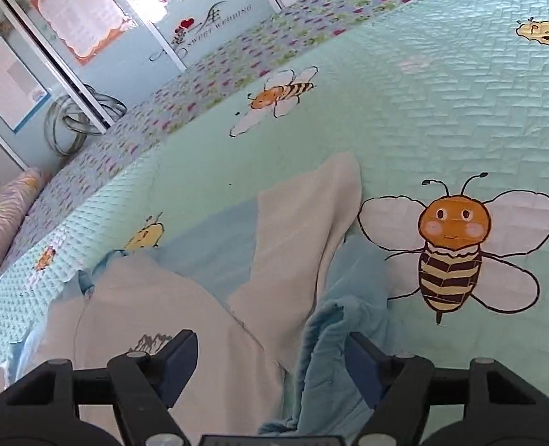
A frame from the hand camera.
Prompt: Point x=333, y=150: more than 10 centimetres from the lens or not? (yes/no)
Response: Yes.

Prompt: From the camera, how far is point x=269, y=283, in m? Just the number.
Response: 0.246

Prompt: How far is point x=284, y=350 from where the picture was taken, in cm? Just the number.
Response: 20.1

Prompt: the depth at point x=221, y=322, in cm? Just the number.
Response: 24.6

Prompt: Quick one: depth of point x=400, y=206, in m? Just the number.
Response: 0.233

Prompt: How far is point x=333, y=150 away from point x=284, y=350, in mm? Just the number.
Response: 192

